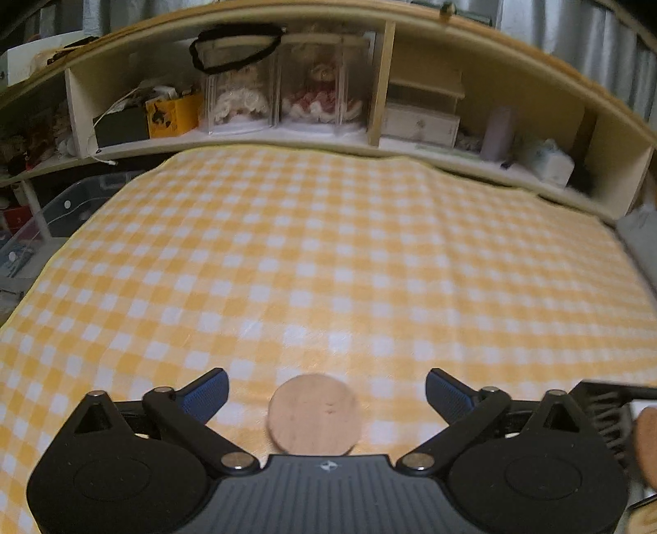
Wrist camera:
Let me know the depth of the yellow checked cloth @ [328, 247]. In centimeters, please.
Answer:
Approximately 34.5 cm
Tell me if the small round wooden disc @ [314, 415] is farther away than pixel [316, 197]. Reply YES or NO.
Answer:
NO
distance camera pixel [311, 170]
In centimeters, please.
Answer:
Approximately 45.5 cm
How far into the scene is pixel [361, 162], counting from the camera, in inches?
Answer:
Approximately 19.2 in
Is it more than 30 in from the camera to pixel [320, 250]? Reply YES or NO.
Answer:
NO
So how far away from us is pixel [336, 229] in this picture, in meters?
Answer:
Approximately 0.367 m
